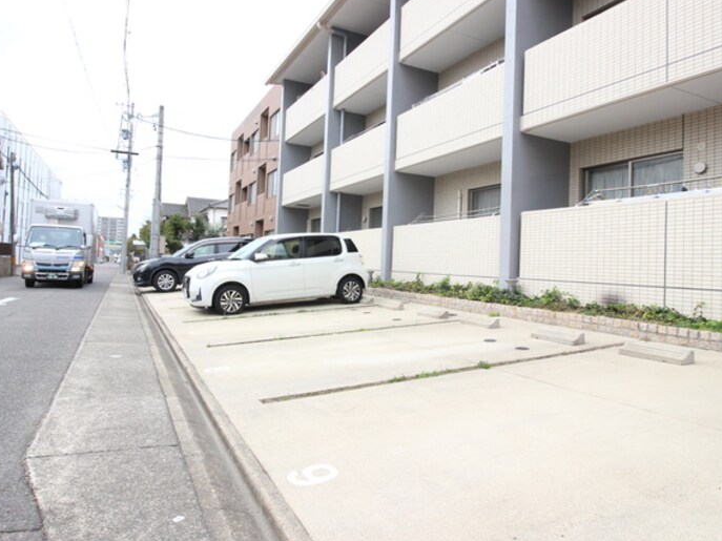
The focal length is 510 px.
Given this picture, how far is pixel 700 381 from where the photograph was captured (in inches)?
187

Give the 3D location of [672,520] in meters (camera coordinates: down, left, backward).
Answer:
(1.16, -1.44, -2.46)

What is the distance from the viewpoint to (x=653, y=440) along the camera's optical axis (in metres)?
3.39

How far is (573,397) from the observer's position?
4353mm

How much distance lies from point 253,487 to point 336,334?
16.0ft

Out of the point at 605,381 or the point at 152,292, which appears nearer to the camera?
the point at 605,381

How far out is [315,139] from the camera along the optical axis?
2187 cm

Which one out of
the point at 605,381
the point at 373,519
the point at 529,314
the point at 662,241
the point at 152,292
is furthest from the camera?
the point at 152,292

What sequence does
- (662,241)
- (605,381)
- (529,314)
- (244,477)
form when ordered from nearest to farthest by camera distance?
(244,477) → (605,381) → (662,241) → (529,314)

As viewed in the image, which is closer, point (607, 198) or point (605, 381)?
point (605, 381)

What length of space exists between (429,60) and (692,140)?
7189mm

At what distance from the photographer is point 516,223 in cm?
962

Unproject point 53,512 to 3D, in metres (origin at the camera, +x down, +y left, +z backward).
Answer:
(1.24, 1.59, -2.57)

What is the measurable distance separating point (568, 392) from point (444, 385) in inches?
41.8

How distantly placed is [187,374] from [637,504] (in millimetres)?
4611

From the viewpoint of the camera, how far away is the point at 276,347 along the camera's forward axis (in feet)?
22.7

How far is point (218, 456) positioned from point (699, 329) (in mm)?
5779

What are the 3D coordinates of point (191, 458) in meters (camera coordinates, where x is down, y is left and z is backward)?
(1.25, 1.13, -3.36)

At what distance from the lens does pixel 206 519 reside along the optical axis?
260 centimetres

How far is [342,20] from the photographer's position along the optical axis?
17.3 m

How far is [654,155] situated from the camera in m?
8.89

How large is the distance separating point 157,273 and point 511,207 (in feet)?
38.6

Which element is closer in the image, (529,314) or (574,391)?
(574,391)
